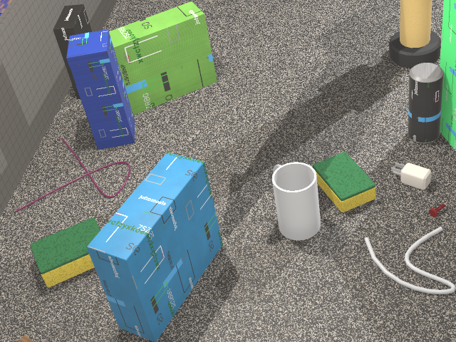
Along the viewing direction, how far away is the box at pixel (157, 245), in meters? A rough figure will do. Digits only. 1.0
What's the as-the-crow-flies distance from the surface at (56, 72) to the surface at (226, 137), in meters? A rough figure will do. Digits only. 0.6
Order the surface at (56, 72) and the surface at (423, 191) by distance to the camera: which is closest? surface at (423, 191)
